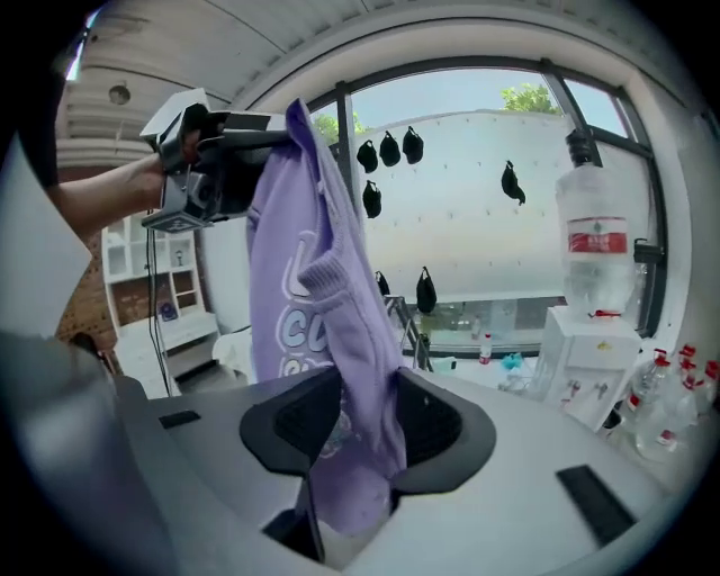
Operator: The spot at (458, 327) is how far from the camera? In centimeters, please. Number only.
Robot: 105.8
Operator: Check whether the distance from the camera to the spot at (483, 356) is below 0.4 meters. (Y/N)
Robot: N
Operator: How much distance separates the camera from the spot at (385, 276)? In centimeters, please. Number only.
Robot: 115.3
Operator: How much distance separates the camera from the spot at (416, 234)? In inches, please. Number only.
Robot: 40.2
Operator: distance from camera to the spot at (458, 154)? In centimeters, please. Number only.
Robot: 81.2
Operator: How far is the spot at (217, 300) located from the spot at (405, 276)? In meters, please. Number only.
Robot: 2.076
